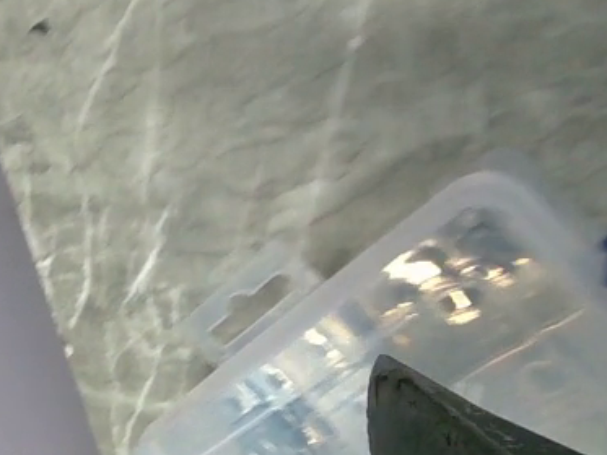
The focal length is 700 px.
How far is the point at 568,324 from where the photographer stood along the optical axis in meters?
0.183

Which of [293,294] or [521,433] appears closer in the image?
[521,433]

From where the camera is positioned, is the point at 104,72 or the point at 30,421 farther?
the point at 30,421

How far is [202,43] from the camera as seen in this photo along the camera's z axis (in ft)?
0.608

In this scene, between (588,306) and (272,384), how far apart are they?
94 mm

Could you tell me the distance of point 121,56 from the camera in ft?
0.639

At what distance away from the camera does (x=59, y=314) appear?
0.245 m

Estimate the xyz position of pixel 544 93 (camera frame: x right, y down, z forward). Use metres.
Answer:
(0.051, -0.029, 0.165)

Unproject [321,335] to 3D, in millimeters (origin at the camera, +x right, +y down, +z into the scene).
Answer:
(5, 32, 210)

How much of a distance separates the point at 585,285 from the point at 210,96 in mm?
104

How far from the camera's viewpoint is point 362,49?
0.174 meters

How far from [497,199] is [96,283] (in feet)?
0.428

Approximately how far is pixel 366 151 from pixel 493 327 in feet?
0.185

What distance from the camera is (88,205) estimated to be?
0.220 metres

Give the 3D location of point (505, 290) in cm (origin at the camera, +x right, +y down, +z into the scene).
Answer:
(4.9, 1.6, 18.5)

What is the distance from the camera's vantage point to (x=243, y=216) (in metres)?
0.202

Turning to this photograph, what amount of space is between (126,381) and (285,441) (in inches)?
2.45

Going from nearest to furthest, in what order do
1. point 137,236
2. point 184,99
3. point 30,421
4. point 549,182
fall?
point 549,182 → point 184,99 → point 137,236 → point 30,421

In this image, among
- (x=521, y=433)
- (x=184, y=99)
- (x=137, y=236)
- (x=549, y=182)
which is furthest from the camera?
(x=137, y=236)

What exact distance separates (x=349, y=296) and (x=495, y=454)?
109 mm

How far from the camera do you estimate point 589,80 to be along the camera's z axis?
0.528ft

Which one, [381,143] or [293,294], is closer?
[381,143]

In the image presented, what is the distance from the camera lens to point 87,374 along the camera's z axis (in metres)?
0.253
